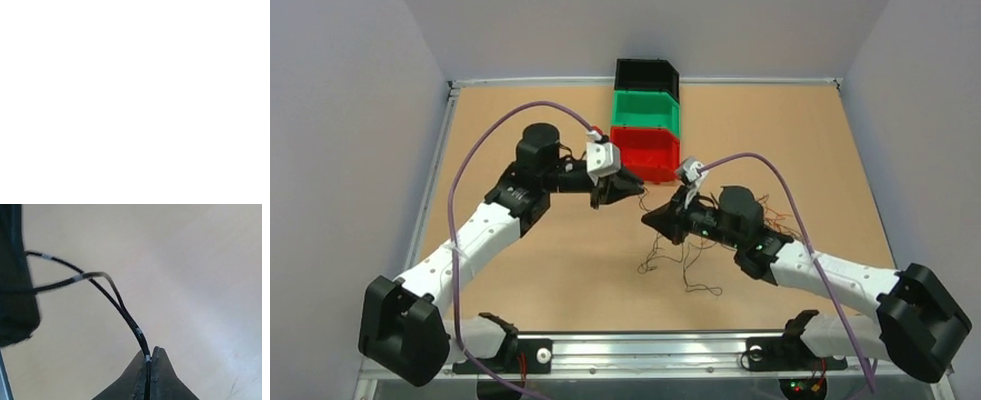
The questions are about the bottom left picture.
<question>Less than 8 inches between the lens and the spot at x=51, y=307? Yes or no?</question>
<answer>no</answer>
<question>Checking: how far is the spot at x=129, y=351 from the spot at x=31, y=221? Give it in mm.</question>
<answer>The vector from the spot at x=129, y=351 to the spot at x=31, y=221 has a length of 301 millimeters.</answer>
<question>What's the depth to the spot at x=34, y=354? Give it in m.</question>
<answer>Seen from the camera, the spot at x=34, y=354 lies at a depth of 0.40 meters.</answer>
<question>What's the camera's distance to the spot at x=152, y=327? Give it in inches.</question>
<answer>The camera is separated from the spot at x=152, y=327 by 14 inches.</answer>
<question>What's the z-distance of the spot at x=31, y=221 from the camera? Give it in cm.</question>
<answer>Relative to the camera, the spot at x=31, y=221 sits at a depth of 53 centimeters.</answer>
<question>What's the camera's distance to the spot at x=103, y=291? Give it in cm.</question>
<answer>The spot at x=103, y=291 appears at a camera distance of 39 centimeters.</answer>
